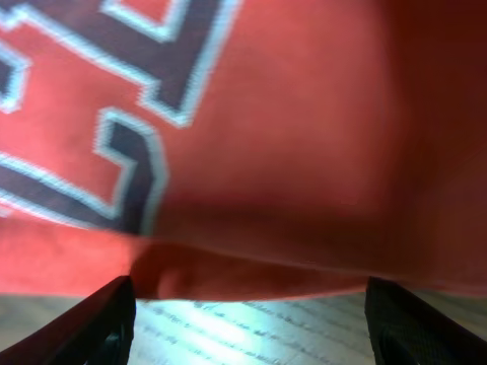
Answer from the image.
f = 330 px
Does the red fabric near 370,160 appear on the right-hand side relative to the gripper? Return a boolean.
true

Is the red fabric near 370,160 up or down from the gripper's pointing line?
up

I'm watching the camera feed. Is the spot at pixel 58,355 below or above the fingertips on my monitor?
below

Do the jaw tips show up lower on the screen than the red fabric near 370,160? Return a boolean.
true

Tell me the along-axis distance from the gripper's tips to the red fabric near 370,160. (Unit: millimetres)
14 mm

